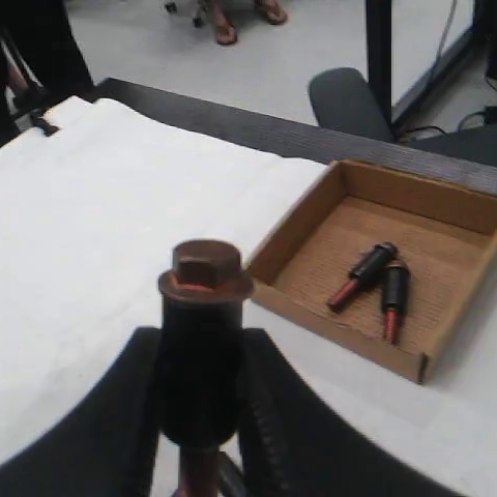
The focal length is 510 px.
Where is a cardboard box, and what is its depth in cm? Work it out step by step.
Position in the image: (447, 228)
Opposite edges: (294, 207), (472, 295)
Size in pixels = √((472 - 294)² + (295 - 207)²) = 199 px
Physical size ≈ 15.6 cm
Depth = focal length · physical size / size in pixels = 510 · 15.6 / 199 = 40.0 cm
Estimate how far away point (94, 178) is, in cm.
63.7
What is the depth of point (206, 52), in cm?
251.1
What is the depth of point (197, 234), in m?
0.516
